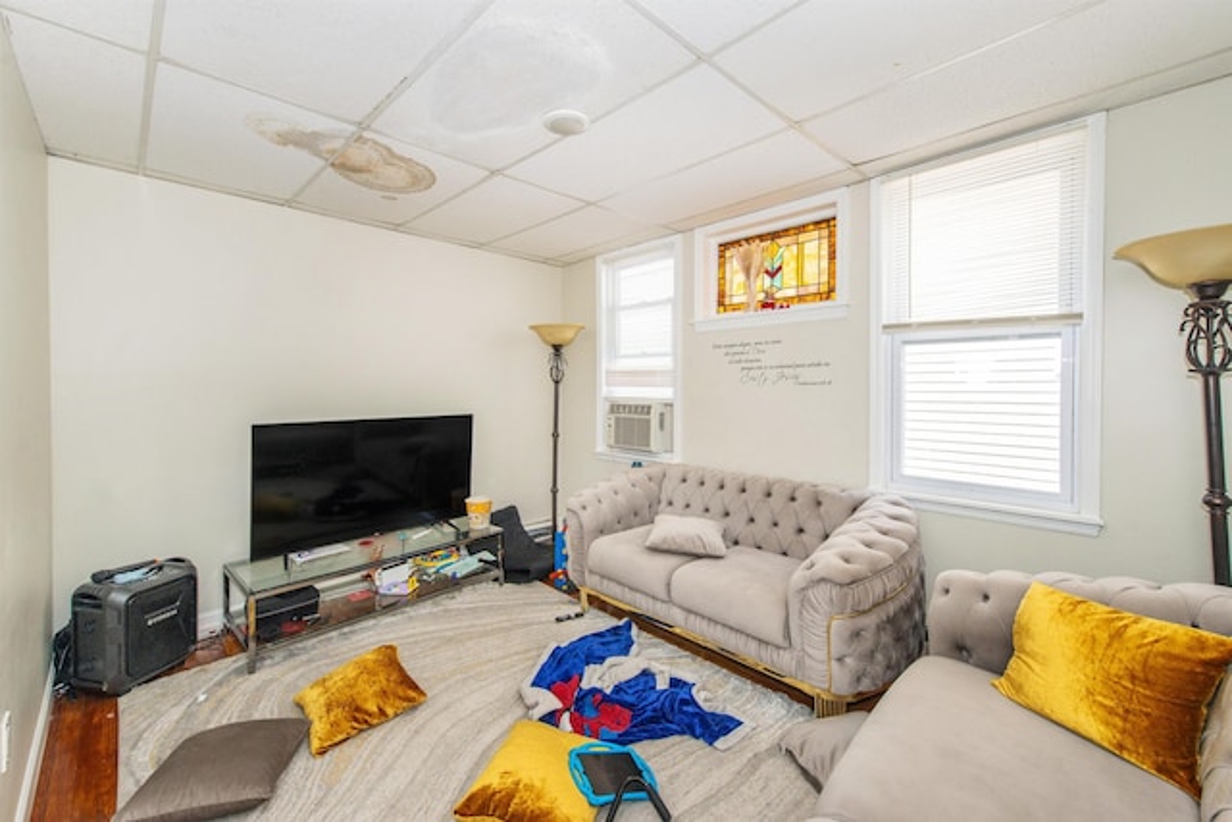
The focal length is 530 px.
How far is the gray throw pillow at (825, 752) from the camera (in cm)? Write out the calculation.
Endpoints: (863, 711), (815, 787)
Physical size: about 33.2 cm
Size in pixels = sqrt((863 - 815)^2 + (787 - 711)^2) = 90 px
Depth = focal length * physical size / size in pixels = 530 * 33.2 / 90 = 195.5 cm
